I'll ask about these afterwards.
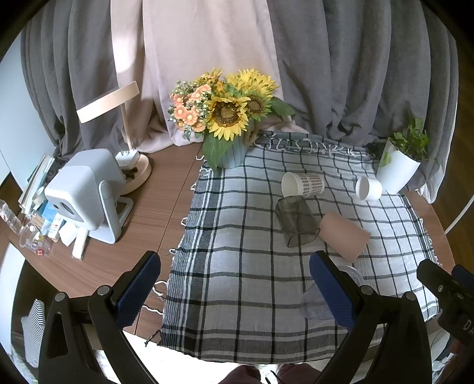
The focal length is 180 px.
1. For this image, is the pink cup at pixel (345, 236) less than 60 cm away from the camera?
Yep
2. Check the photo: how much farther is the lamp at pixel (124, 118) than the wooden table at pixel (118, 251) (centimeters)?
About 12.4 cm
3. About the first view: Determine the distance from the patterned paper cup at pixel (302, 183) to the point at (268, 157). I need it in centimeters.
About 19.9 cm
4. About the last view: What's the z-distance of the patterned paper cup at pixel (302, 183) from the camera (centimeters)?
About 38.4 cm
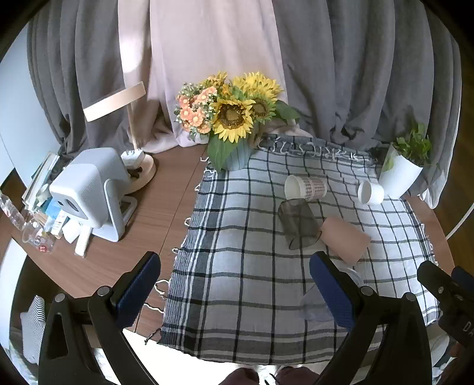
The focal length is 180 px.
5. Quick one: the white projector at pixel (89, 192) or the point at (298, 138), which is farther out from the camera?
The point at (298, 138)
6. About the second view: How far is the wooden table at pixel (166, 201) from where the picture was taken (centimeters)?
About 45.1 cm
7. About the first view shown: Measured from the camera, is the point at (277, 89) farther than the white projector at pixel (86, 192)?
Yep
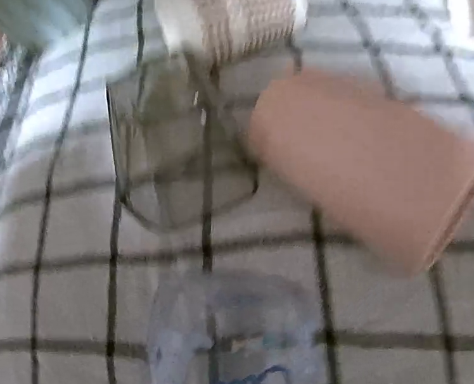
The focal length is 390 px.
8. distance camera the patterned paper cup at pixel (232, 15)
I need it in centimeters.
About 23.7 cm
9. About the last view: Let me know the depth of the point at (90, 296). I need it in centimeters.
About 21.3 cm
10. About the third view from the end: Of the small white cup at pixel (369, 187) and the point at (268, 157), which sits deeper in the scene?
The point at (268, 157)
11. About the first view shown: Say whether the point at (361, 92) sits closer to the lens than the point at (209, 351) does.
Nope
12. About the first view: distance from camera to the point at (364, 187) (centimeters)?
About 40.2 cm
